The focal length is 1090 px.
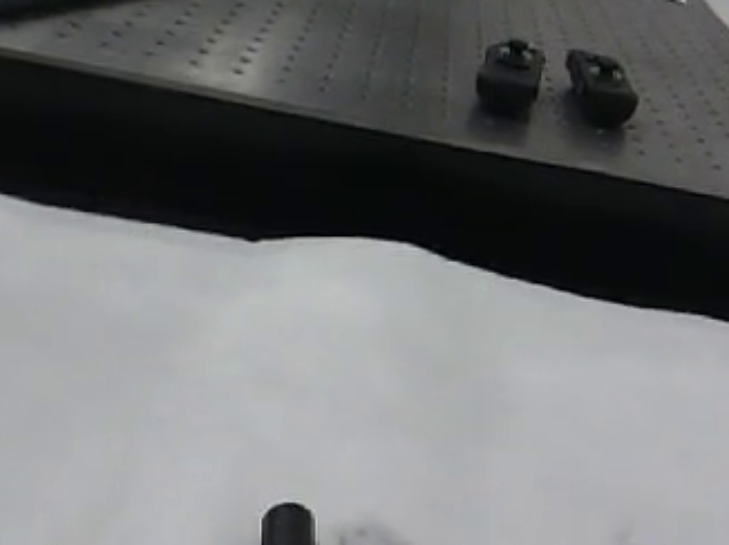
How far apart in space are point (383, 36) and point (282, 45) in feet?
0.303

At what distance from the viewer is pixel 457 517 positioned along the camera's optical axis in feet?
1.347

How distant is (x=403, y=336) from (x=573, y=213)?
173 millimetres

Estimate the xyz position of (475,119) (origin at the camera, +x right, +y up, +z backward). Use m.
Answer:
(0.067, 0.094, -0.659)

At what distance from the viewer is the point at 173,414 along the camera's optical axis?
44.3cm

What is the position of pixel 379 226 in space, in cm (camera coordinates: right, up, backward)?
(0.9, 2.7, -65.2)

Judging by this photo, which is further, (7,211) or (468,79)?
(468,79)

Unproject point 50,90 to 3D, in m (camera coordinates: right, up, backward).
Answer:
(-0.172, 0.101, -0.633)

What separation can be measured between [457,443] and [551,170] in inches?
9.10

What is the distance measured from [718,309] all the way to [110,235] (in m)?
0.349

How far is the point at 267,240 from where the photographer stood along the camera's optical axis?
25.33 inches

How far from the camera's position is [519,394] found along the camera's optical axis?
1.606ft

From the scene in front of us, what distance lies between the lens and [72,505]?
1.281 ft

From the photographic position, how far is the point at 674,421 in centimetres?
48.9

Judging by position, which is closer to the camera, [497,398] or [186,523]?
[186,523]

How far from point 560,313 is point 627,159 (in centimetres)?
13.3

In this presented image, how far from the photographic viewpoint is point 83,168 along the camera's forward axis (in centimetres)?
65.1

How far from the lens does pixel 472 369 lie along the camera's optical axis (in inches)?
19.77

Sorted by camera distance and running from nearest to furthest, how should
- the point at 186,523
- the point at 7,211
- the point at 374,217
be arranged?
1. the point at 186,523
2. the point at 7,211
3. the point at 374,217

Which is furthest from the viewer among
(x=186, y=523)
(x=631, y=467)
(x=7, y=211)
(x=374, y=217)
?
(x=374, y=217)

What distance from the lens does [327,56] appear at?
70.9cm

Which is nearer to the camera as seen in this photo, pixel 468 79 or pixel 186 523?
pixel 186 523

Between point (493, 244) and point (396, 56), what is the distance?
6.45 inches
